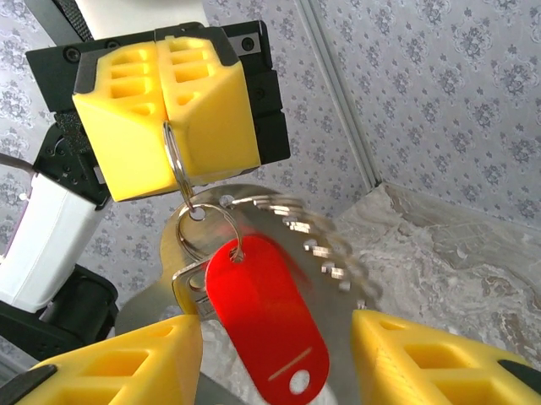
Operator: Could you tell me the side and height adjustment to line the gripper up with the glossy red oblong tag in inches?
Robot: left by 0.1 in, up by 0.2 in
